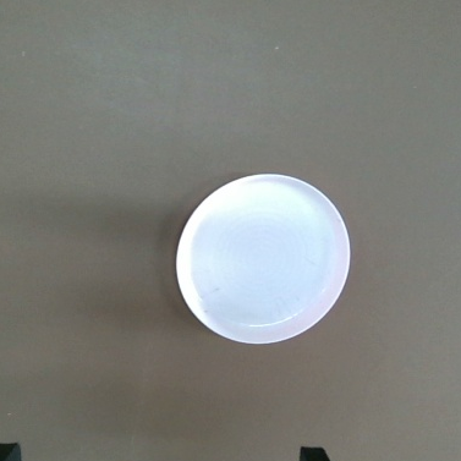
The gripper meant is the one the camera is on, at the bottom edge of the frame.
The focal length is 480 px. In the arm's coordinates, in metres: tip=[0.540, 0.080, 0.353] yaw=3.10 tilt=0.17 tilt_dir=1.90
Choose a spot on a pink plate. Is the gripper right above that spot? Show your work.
Pink plate: pixel (262, 261)
Spot straight below the gripper: (161, 251)
Gap right in the image ≈ 0.108 m
Gap up in the image ≈ -0.013 m
Image right, in the arm's axes = (cos(yaw), sin(yaw)) = (cos(3.10), sin(3.10)) = (-0.999, 0.042)
Image up, in the arm's axes = (-sin(yaw), cos(yaw)) = (-0.042, -0.999)
Move = gap right × image right + gap up × image up = 0.108 × (-0.999, 0.042) + (-0.013) × (-0.042, -0.999) = (-0.107, 0.018) m
New position = tip + move = (0.540, 0.080) + (-0.107, 0.018) = (0.433, 0.098) m
Distance to move = √((-0.107)² + 0.018²) = 0.109 m
Lined up (within 0.02 m)? 0.109 ≥ 0.02, so no
